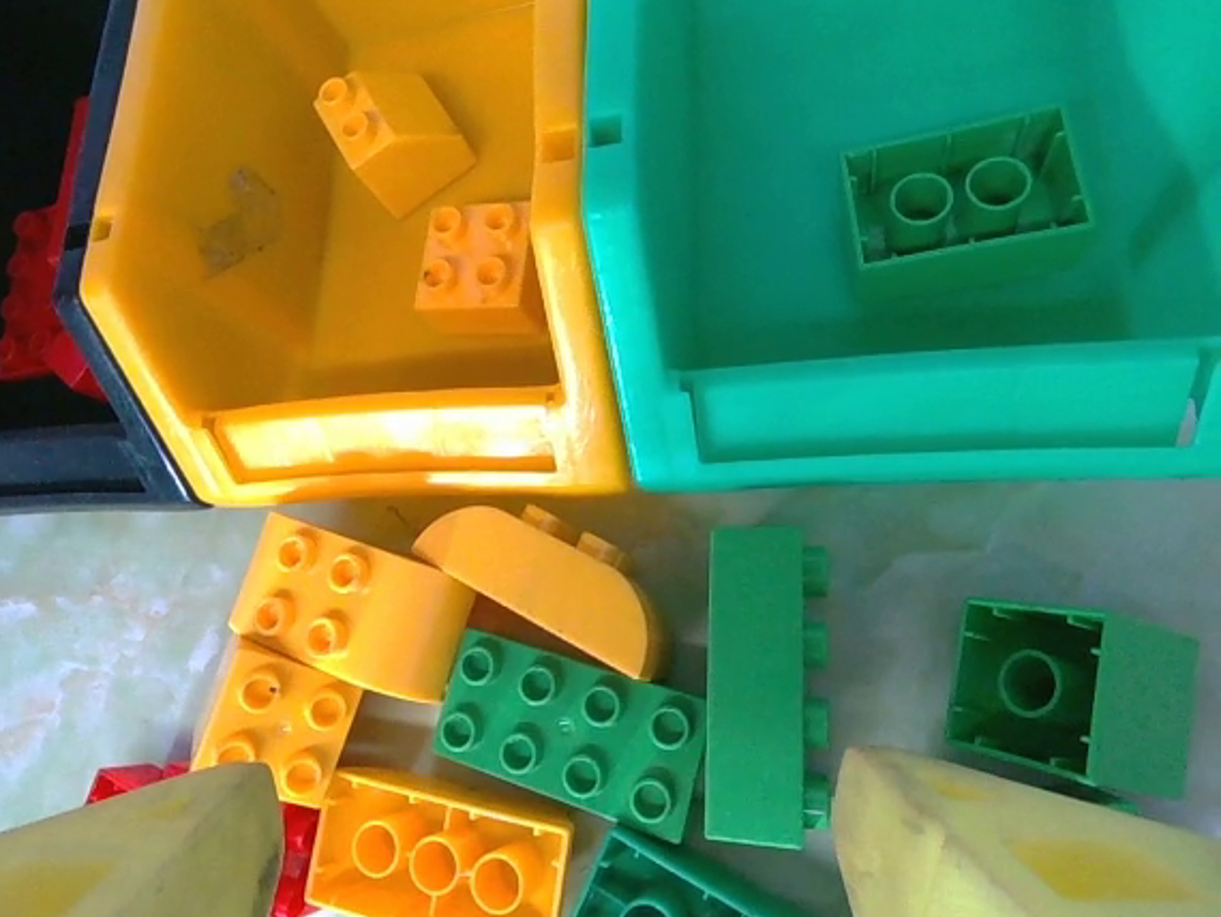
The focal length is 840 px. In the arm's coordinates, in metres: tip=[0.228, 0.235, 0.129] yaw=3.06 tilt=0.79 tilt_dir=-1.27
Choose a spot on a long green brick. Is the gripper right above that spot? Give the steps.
Long green brick: at (761, 684)
Where the gripper would land: (706, 755)
Gap right in the picture ≈ 0.012 m
Gap up in the picture ≈ 0.014 m
Picture right, in the arm's axes = (cos(yaw), sin(yaw)) = (cos(3.06), sin(3.06)) = (-0.997, 0.082)
Picture up, in the arm's axes = (-sin(yaw), cos(yaw)) = (-0.082, -0.997)
Move = gap right × picture right + gap up × picture up = 0.012 × (-0.997, 0.082) + 0.014 × (-0.082, -0.997) = (-0.013, -0.013) m
Goal = tip + move = (0.228, 0.235) + (-0.013, -0.013) = (0.215, 0.222) m
Length of the move = √((-0.013)² + (-0.013)²) = 0.018 m
Lined up (within 0.02 m)? 0.018 < 0.02, so yes
